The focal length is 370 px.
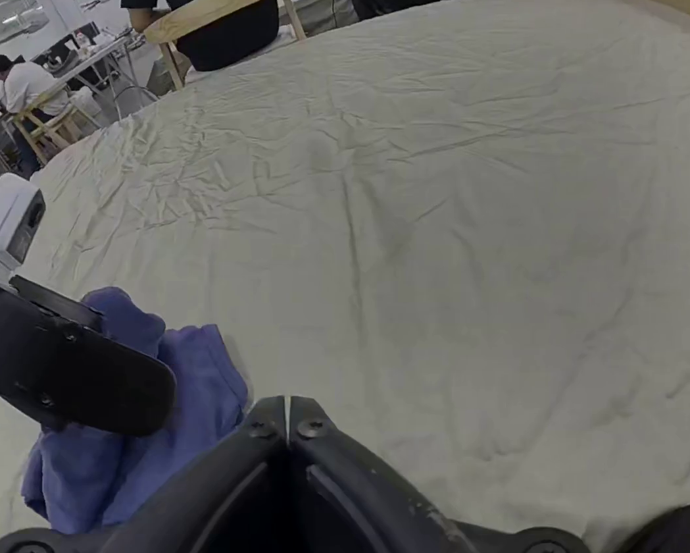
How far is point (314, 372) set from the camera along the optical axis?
0.278 meters

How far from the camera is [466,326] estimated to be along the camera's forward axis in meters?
0.269

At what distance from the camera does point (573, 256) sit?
0.275 meters

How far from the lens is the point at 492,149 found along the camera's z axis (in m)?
0.384

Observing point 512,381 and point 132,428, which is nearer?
point 132,428

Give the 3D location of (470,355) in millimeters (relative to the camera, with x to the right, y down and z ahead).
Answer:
(89, 56, 254)

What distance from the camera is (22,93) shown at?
2.005m

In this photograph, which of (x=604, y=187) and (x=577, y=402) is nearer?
(x=577, y=402)

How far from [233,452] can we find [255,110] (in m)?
0.674

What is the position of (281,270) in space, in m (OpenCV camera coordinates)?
(-0.061, -0.006, 0.357)

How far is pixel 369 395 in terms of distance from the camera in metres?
0.256

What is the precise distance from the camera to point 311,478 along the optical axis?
7.3 centimetres

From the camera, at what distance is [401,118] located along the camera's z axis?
1.554ft

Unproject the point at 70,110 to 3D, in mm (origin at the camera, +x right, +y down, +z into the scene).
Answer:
(-2455, -1467, 2502)

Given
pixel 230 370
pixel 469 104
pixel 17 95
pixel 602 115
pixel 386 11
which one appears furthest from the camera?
pixel 17 95

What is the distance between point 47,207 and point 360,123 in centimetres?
75.5

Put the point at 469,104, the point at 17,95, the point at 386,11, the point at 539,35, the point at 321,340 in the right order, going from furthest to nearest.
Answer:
the point at 17,95 > the point at 386,11 > the point at 539,35 > the point at 469,104 > the point at 321,340

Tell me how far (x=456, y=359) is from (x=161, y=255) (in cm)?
36.2

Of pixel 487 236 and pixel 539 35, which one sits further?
pixel 539 35

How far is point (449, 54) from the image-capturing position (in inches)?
22.69

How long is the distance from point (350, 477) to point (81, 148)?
124.9cm

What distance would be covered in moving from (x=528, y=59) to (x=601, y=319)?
475mm

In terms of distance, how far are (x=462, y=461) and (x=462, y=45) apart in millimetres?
685
